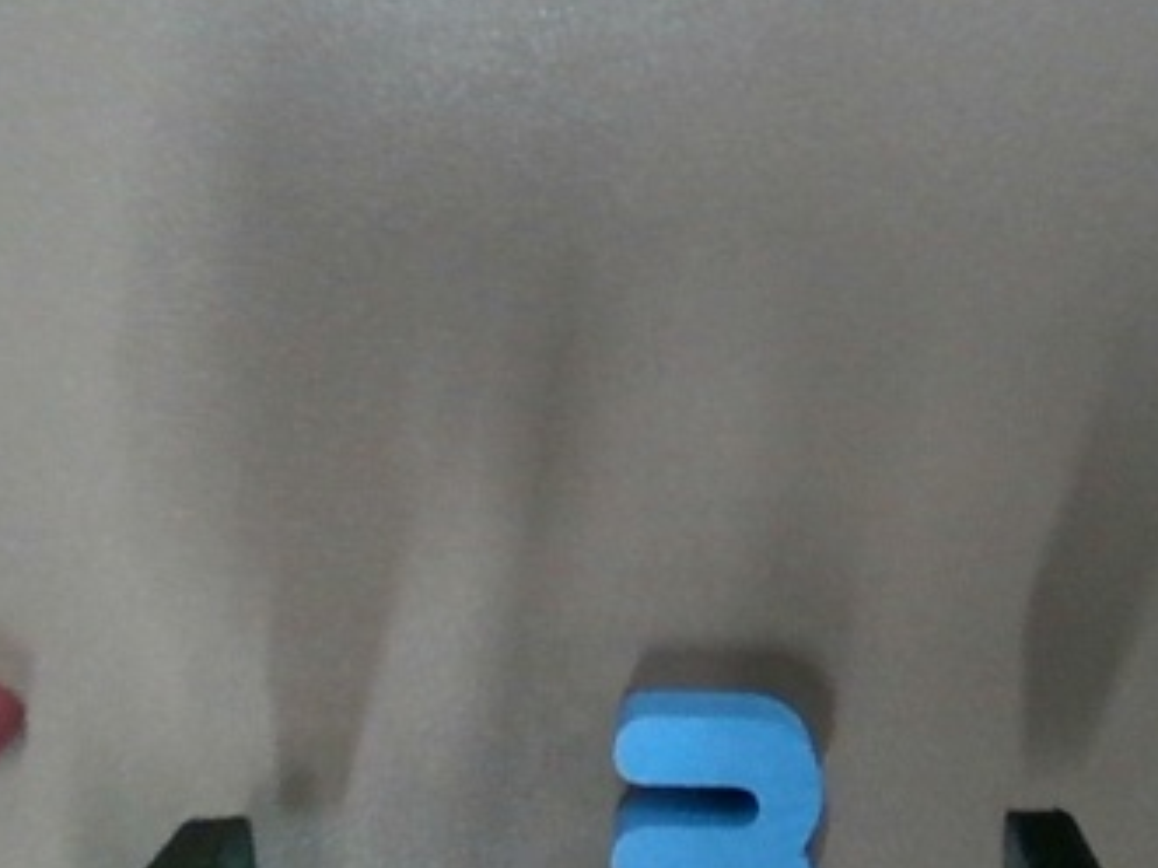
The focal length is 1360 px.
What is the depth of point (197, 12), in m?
0.146
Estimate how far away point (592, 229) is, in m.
0.152
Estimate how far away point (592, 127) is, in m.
0.150
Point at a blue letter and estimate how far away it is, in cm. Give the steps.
Location: (718, 817)
Edge pixels: (612, 846), (804, 849)
Span in the image = sqrt((804 - 612)^2 + (849 - 846)^2) = 192 px
Real span: about 2.3 cm
Depth = focal length * real span / span in the image = 1360 * 2.3 / 192 = 16.3 cm
